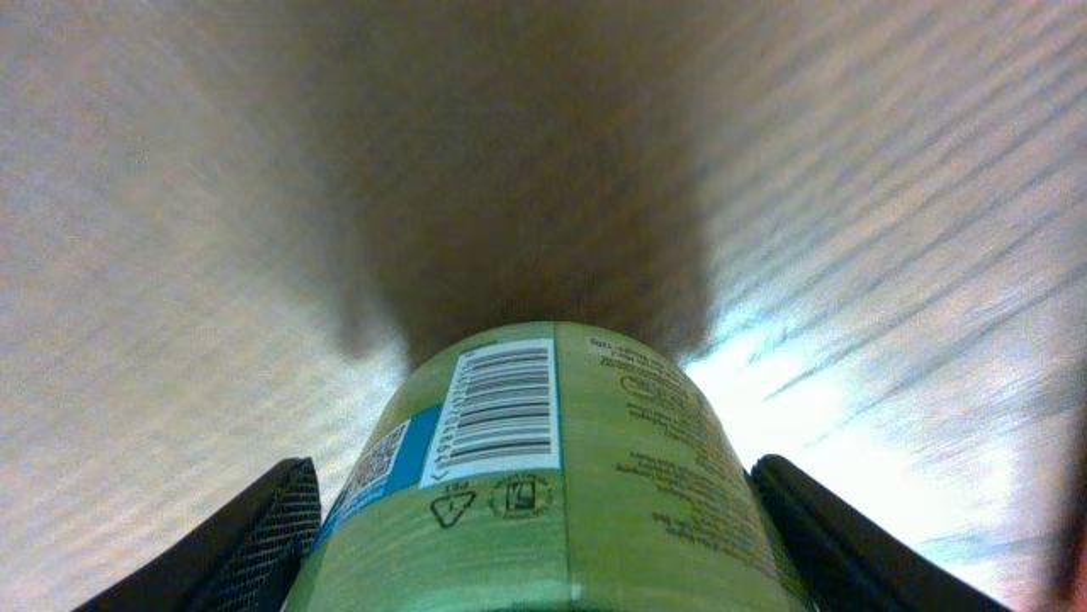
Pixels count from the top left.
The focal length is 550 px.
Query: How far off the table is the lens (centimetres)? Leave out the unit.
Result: 10.3
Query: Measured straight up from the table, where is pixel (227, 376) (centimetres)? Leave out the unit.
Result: 0.0
